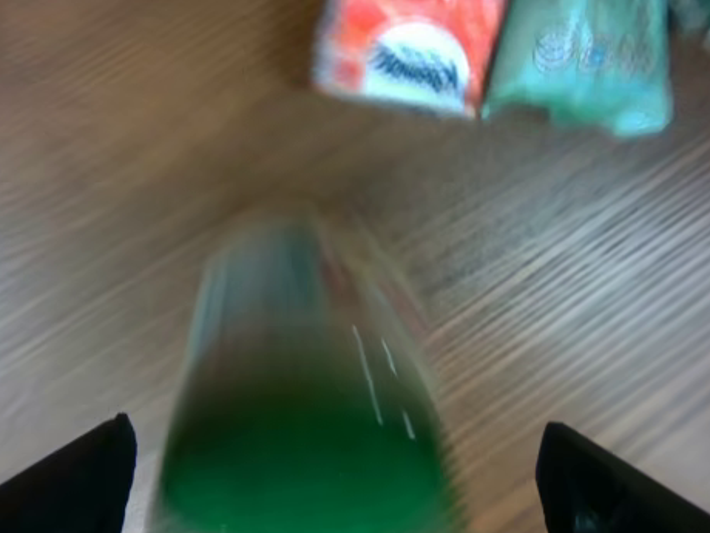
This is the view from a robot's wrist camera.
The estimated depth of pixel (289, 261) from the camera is 19.8 centimeters.
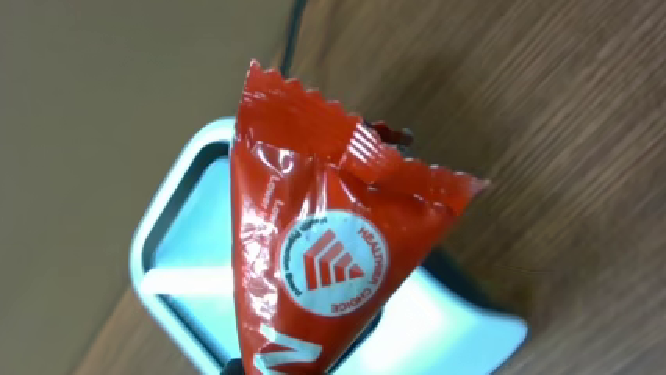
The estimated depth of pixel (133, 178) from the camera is 29.3 centimeters.
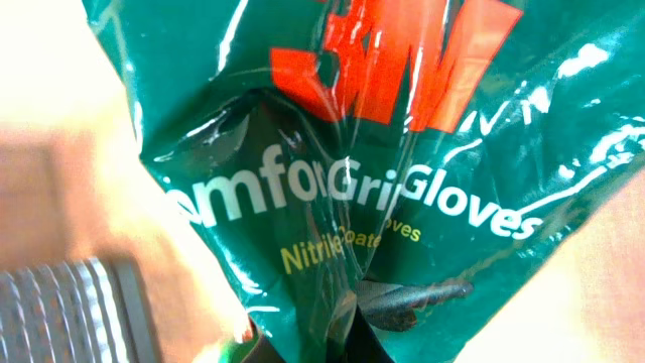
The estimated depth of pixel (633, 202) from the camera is 18.5 centimeters.
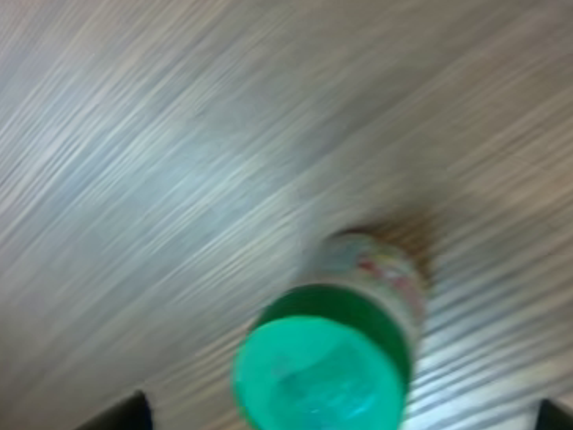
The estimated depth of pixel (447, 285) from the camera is 23.9 centimeters.
